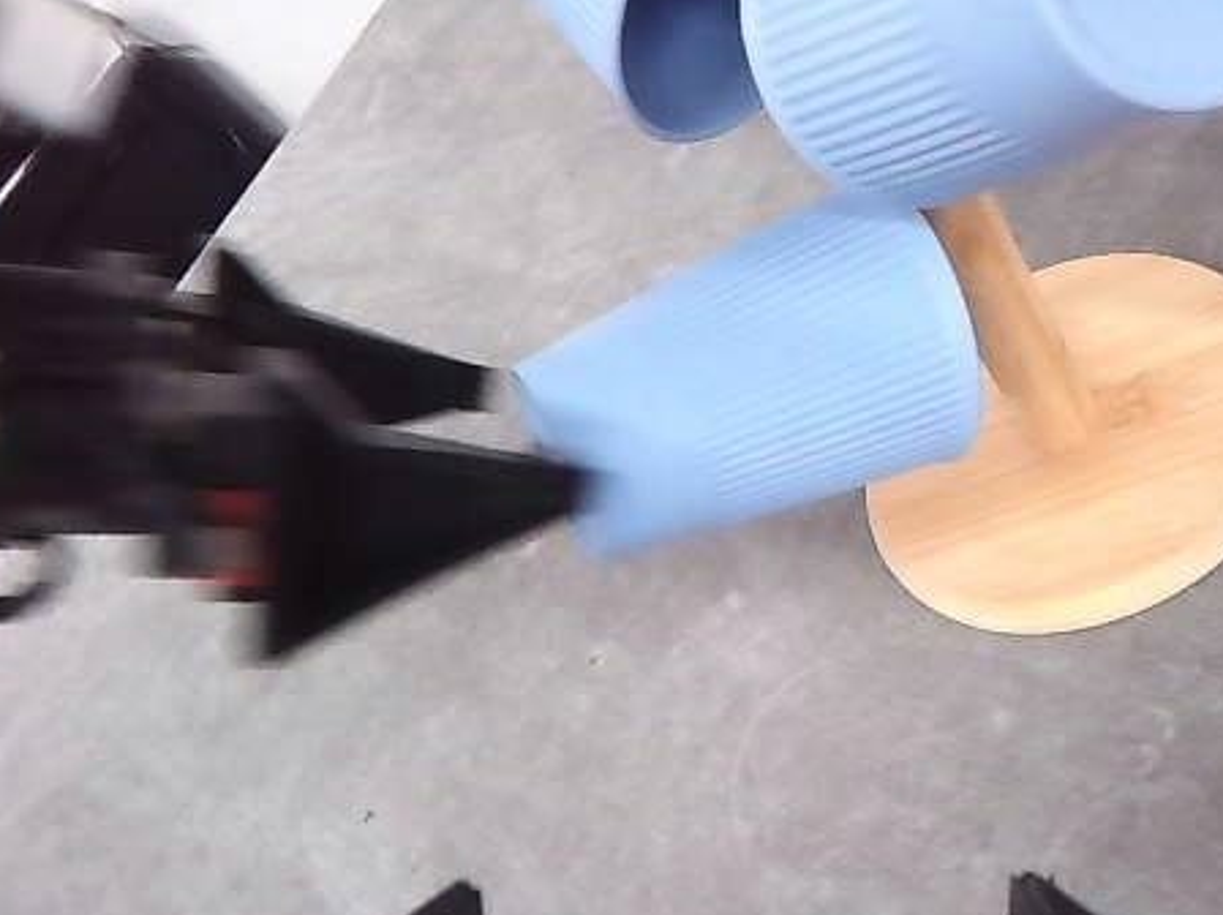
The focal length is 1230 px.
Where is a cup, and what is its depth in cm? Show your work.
Location: (791, 371)
Opposite edges: (713, 257), (791, 504)
Size in pixels = sqrt((791 - 713)^2 + (504 - 257)^2) = 259 px
True size ≈ 6.7 cm
Distance = focal length * true size / size in pixels = 1230 * 6.7 / 259 = 31.8 cm
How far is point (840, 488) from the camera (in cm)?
32.9
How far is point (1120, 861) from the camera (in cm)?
35.9
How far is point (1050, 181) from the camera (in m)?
0.50
